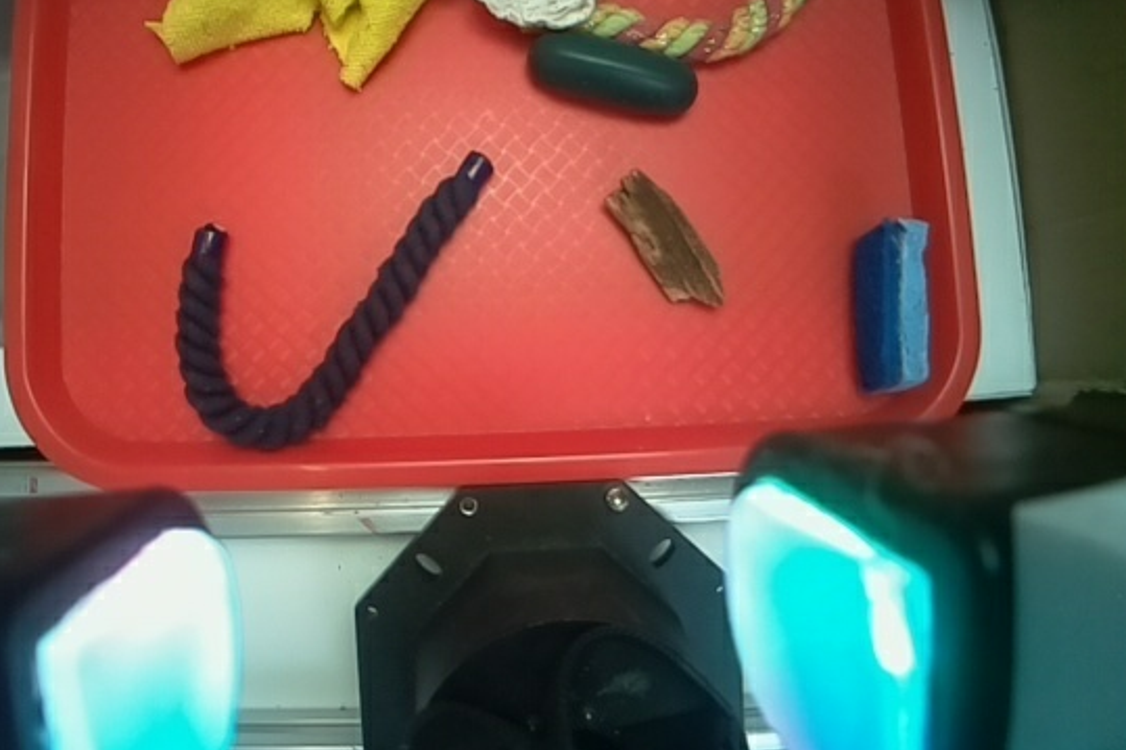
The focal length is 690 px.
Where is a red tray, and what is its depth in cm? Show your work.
Location: (105, 427)
Opposite edges: (8, 153), (956, 126)
Apparent size = √((956 - 8)² + (153 - 126)²) = 948 px
Real size ≈ 40.4 cm
Distance = focal length · real size / apparent size = 690 · 40.4 / 948 = 29.4 cm
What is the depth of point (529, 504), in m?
0.260
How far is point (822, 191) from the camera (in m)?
0.294
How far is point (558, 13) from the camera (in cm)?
28.2
